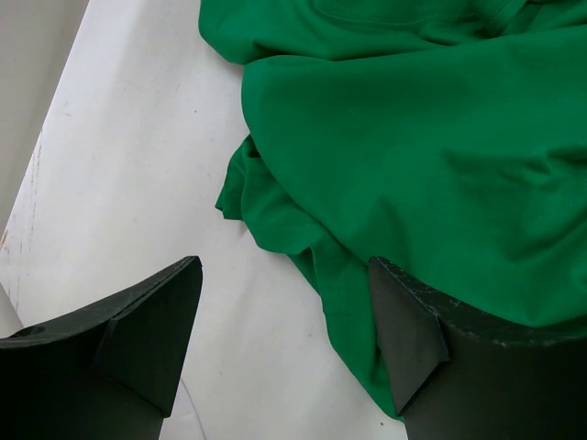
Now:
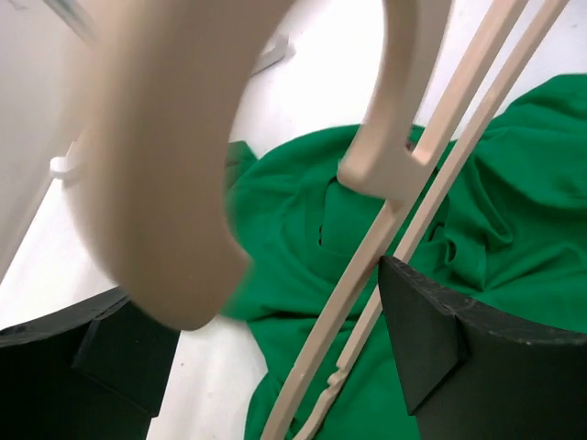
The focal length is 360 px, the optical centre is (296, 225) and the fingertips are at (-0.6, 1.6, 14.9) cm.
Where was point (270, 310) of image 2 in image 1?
[263, 49]
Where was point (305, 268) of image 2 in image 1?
[305, 1]
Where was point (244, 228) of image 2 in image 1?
out of view
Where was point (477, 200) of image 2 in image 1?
out of view
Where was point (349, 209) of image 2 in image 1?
out of view
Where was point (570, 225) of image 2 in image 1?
out of view
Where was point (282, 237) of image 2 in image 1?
out of view
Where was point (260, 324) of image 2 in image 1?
[251, 63]
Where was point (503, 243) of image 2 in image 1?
out of view
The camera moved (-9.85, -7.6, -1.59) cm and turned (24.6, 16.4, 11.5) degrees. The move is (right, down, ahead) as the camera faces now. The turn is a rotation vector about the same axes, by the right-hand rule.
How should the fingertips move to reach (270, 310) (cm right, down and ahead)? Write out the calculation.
In image 1: (263, 49)
Lens distortion: small
Corrected for the turn = (263, 49) rotated by (-24.6, -16.4, -11.5) degrees = (142, 229)
Parallax in x = 142 - 270 = -128 px
Pixels from centre = 142 - 296 = -154 px
Depth = (focal length × move right - pixels from centre × move ahead) / parallax = (360 × (-9.85) - (-154) × (-1.59)) / (-128) = (-3546 - 244.86) / (-128) = -3790.86 / (-128) = 29.6 cm
Right of the camera = (x - centre x) × depth / focal length = (270 - 296) × 29.6 / 360 = -2.1 cm
Down from the camera = (y - centre y) × depth / focal length = (310 - 225) × 29.6 / 360 = 7.0 cm
Offset = (right, down, depth) - fingertips = (-2.1, 7.0, 29.6) - (-0.6, 1.6, 14.9) = (-1.5, 5.4, 14.7) cm
Would the fingertips close on that exact spot? no
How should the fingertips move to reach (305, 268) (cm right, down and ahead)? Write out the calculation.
In image 1: (305, 1)
Lens distortion: small
Corrected for the turn = (305, 1) rotated by (-24.6, -16.4, -11.5) degrees = (179, 186)
Parallax in x = 179 - 305 = -126 px
Pixels from centre = 179 - 296 = -117 px
Depth = (focal length × move right - pixels from centre × move ahead) / parallax = (360 × (-9.85) - (-117) × (-1.59)) / (-126) = (-3546 - 186.03) / (-126) = -3732.03 / (-126) = 29.6 cm
Right of the camera = (x - centre x) × depth / focal length = (305 - 296) × 29.6 / 360 = 0.7 cm
Down from the camera = (y - centre y) × depth / focal length = (268 - 225) × 29.6 / 360 = 3.5 cm
Offset = (right, down, depth) - fingertips = (0.7, 3.5, 29.6) - (-0.6, 1.6, 14.9) = (1.3, 1.9, 14.7) cm
Would the fingertips close on that exact spot? no
